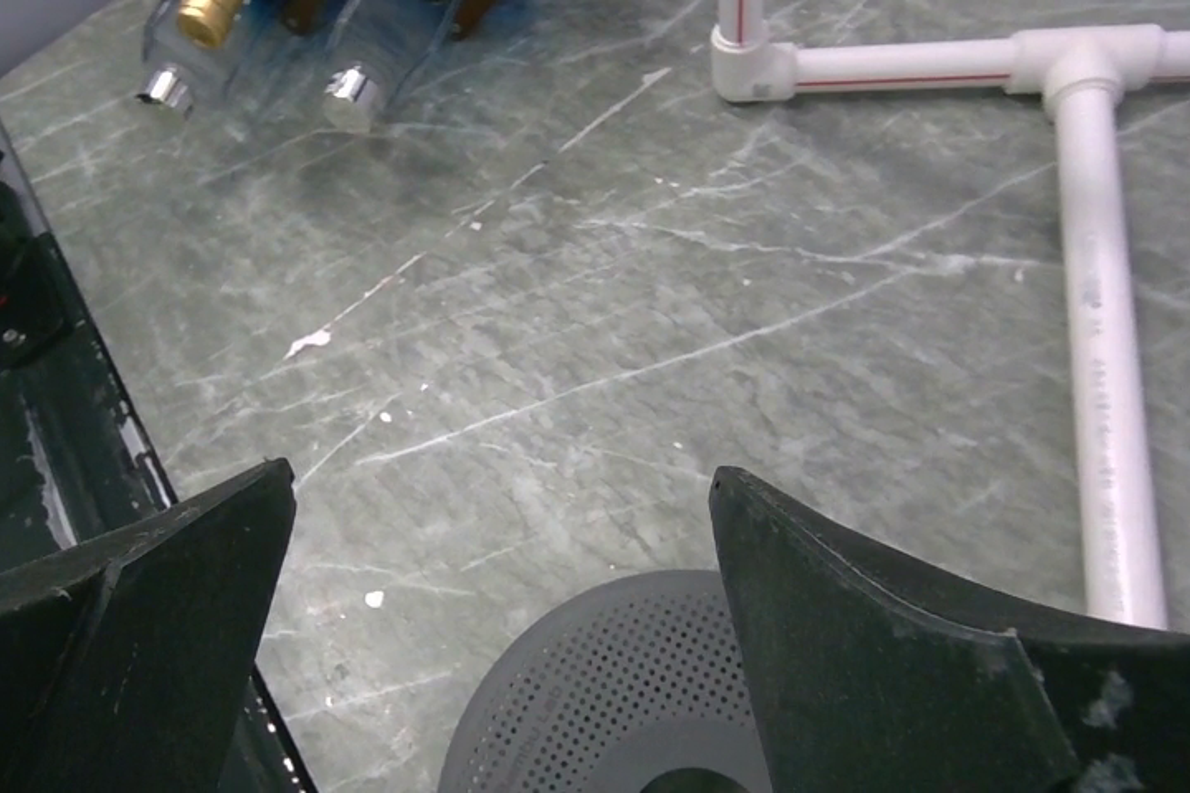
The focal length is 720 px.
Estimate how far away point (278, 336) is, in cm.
47.7
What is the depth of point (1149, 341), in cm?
34.8
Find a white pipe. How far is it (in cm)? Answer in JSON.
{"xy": [1123, 574], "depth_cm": 28.9}
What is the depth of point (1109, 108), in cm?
37.6
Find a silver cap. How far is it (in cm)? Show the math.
Pixel: (354, 98)
Edge pixels: (339, 128), (366, 74)
Span in the image = sqrt((366 - 339)^2 + (128 - 74)^2) = 60 px
True span ≈ 3.9 cm
Depth = focal length * true span / span in the image = 720 * 3.9 / 60 = 46.8 cm
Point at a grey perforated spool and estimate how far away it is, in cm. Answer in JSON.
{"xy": [612, 701], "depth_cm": 27.7}
